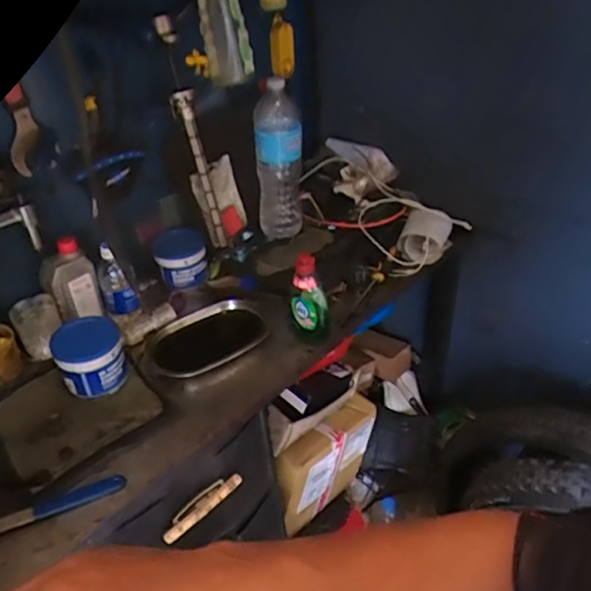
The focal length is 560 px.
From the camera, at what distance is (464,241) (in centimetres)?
121.5

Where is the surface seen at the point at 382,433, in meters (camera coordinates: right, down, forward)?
(0.216, 0.342, 1.384)

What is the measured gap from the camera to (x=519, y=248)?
3.838 ft

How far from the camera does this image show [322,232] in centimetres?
111.2

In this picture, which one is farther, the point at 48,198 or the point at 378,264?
the point at 378,264

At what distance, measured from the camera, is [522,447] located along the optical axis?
111.7cm

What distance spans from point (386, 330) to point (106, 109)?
2.983ft

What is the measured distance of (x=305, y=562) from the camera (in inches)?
13.95

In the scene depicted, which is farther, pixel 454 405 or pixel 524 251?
pixel 454 405

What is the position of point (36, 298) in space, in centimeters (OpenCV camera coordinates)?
(-43.8, 0.6, 94.2)

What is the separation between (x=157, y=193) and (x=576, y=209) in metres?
0.74

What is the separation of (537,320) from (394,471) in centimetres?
51.0

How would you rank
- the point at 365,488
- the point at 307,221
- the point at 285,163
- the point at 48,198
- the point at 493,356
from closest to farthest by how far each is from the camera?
the point at 48,198, the point at 285,163, the point at 307,221, the point at 493,356, the point at 365,488

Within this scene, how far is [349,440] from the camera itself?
1261 mm

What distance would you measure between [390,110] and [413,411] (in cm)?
78.4

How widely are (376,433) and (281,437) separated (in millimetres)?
374

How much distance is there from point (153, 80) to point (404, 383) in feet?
3.17

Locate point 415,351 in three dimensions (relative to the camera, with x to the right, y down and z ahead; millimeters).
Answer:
(320, 149, 1485)

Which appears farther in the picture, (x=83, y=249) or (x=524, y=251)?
(x=524, y=251)

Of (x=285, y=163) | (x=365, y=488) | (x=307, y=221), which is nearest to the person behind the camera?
(x=285, y=163)

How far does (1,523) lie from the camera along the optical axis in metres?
0.69

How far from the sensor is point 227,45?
77.2 cm

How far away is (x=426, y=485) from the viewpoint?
141.0 centimetres
